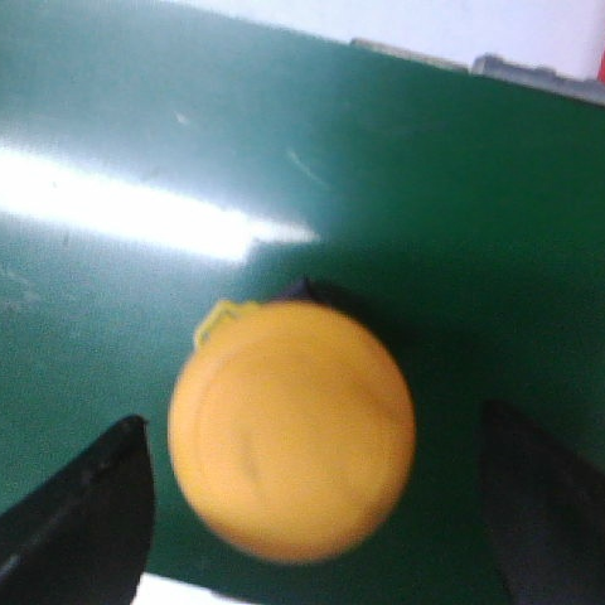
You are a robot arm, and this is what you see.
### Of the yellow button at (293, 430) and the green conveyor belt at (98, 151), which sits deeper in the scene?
the green conveyor belt

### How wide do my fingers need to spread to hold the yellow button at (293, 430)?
1.6 inches

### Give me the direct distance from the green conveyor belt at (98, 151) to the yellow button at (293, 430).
4.2 inches

